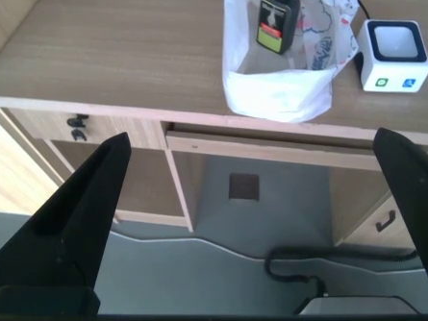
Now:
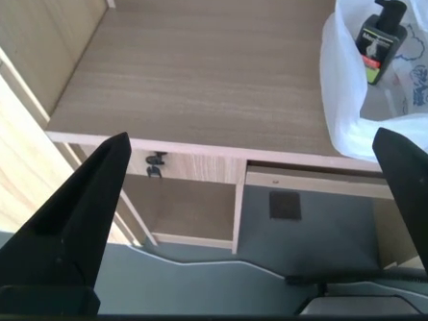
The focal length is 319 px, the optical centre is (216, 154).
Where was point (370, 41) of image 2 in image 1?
[269, 11]
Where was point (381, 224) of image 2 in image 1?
[333, 203]
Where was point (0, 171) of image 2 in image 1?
out of view
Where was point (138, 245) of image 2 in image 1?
hidden
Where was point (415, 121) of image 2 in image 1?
[283, 75]
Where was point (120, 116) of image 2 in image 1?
[44, 82]
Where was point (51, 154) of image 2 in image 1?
out of view
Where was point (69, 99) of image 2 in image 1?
out of view
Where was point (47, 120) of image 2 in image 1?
out of view
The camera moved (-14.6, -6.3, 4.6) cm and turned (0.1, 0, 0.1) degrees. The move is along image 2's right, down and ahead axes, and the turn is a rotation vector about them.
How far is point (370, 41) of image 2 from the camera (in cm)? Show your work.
In image 1: (269, 11)
Lens distortion: small
Corrected for the turn = (269, 11) rotated by (-0.1, 0, -0.1) degrees = (269, 12)
Disparity in x = 269 - 370 = -101 px
Pixels from centre = 269 - 216 = 53 px
Depth = (focal length * move right - pixels from centre * move ahead) / disparity = (319 * (-14.6) - 53 * 4.6) / (-101) = (-4657.4 - 243.8) / (-101) = -4901.2 / (-101) = 48.5 cm
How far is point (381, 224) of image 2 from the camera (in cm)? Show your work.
In image 1: (333, 203)
Lens distortion: small
Corrected for the turn = (333, 203) rotated by (-0.1, 0, -0.1) degrees = (333, 203)
Disparity in x = 333 - 381 = -48 px
Pixels from centre = 333 - 216 = 117 px
Depth = (focal length * move right - pixels from centre * move ahead) / disparity = (319 * (-14.6) - 117 * 4.6) / (-48) = (-4657.4 - 538.2) / (-48) = -5195.6 / (-48) = 108.2 cm
